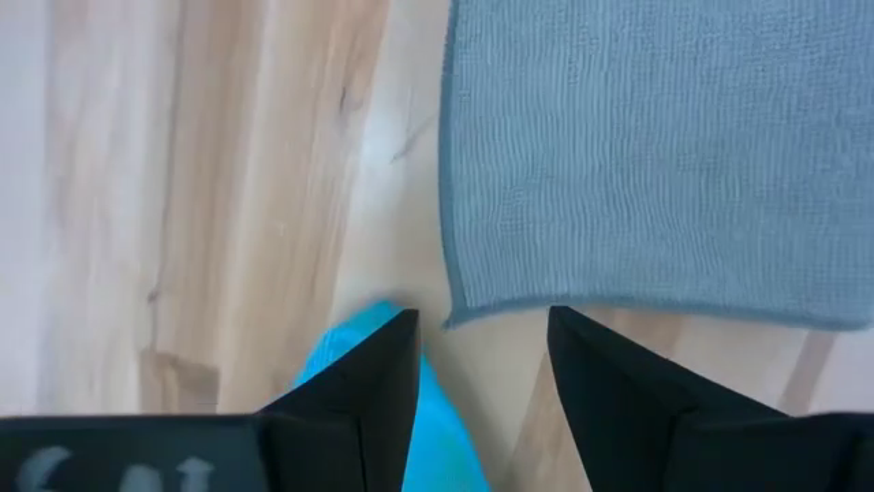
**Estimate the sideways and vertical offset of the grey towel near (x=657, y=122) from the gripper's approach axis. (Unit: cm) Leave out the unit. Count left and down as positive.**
-6.4, -4.5

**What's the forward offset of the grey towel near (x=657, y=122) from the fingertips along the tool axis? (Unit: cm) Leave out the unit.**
6.2

